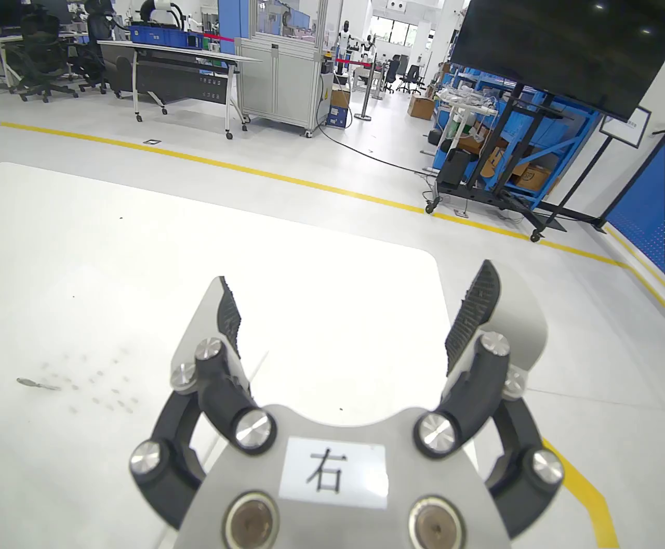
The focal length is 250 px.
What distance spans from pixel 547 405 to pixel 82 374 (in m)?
1.517

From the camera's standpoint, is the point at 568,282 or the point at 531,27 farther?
the point at 568,282

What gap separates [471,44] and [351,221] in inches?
53.45

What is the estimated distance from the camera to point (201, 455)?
21.9 centimetres

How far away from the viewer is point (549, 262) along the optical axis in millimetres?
1812

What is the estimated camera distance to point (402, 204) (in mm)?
2157

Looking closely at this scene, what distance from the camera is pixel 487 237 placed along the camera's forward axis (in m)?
1.936

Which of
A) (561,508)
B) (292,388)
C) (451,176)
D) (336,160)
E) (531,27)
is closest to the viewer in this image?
(292,388)

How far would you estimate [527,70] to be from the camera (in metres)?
1.472

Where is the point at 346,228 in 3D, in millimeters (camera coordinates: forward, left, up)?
(1756, -98, 260)

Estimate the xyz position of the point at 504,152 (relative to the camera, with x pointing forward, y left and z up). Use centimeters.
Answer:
(214.6, -154.5, 101.7)

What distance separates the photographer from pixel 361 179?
7.838ft

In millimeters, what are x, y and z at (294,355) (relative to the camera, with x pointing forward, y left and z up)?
(306, 47, -112)

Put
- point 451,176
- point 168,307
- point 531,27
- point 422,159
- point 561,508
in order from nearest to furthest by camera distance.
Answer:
point 168,307 → point 561,508 → point 531,27 → point 451,176 → point 422,159

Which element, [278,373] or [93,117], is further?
[93,117]

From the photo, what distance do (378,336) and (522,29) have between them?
2143 millimetres

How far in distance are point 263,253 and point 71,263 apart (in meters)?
0.290

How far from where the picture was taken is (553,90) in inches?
59.07

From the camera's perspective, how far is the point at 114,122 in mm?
2616

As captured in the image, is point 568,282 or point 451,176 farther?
point 451,176

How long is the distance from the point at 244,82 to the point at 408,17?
475.3cm

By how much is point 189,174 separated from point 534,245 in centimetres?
289.8

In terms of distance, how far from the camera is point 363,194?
7.148 ft
